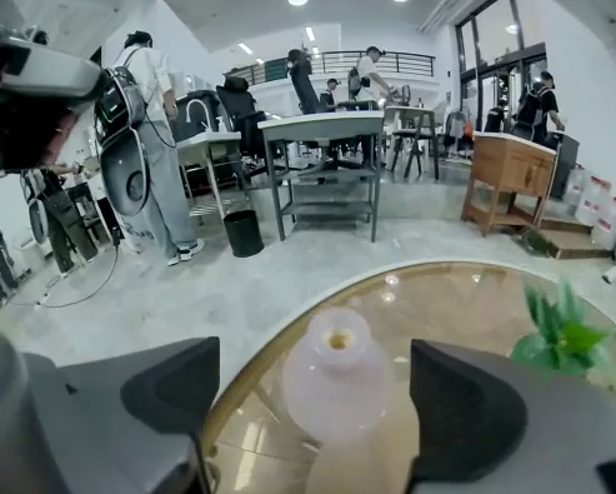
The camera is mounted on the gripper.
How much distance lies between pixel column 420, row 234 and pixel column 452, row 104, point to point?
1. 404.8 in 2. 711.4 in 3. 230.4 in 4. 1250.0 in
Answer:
3
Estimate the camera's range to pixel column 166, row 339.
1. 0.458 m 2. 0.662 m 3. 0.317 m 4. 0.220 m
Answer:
2
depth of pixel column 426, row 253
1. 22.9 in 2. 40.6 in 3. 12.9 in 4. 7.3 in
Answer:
2
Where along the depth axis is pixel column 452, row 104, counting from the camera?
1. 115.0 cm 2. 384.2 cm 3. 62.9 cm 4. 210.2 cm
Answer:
2
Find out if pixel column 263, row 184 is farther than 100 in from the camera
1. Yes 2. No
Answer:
2
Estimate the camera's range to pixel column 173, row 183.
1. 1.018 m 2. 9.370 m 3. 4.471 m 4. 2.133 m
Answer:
1
